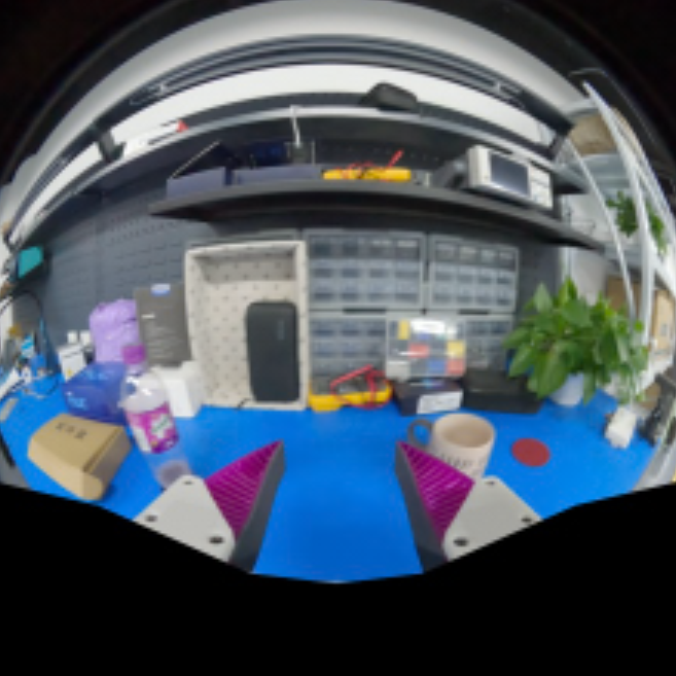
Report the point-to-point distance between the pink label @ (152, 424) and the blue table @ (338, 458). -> 29.3cm
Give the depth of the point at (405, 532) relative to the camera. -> 26.3cm
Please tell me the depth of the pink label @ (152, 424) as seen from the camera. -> 22.9cm
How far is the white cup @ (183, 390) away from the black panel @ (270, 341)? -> 21.6cm
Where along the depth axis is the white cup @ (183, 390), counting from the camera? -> 48.8cm
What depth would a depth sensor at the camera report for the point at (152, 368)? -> 52.8cm
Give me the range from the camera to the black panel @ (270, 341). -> 52.1cm
